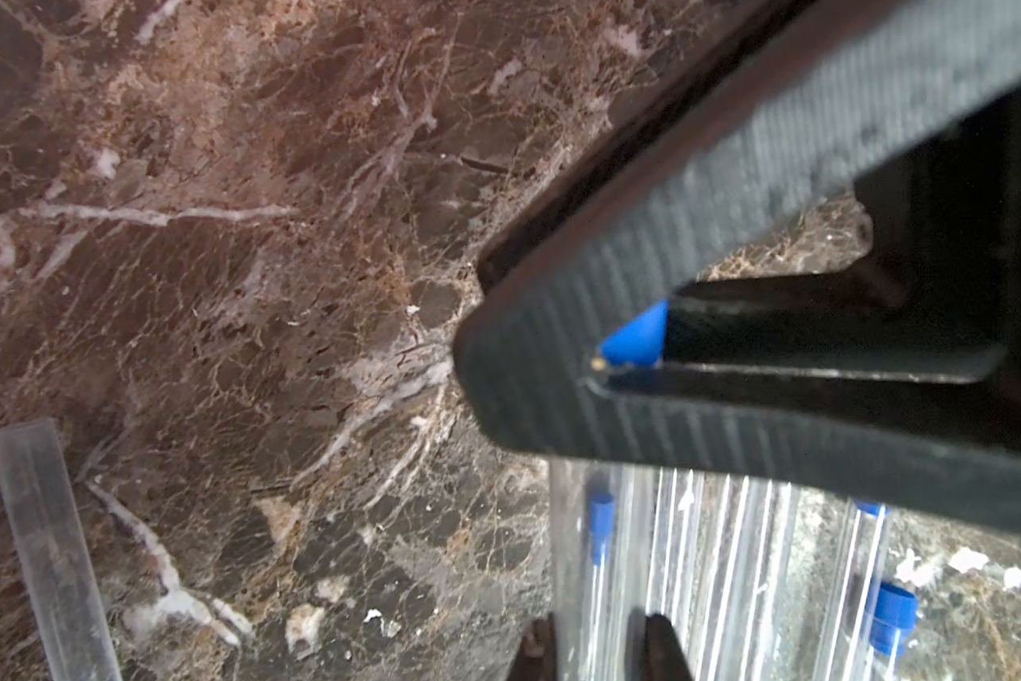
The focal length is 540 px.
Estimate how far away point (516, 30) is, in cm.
19.7
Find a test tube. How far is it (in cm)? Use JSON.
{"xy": [25, 448], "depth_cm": 17.3}
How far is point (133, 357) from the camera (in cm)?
18.1
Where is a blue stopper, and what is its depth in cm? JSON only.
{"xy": [897, 606], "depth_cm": 18.8}
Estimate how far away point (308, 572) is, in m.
0.183
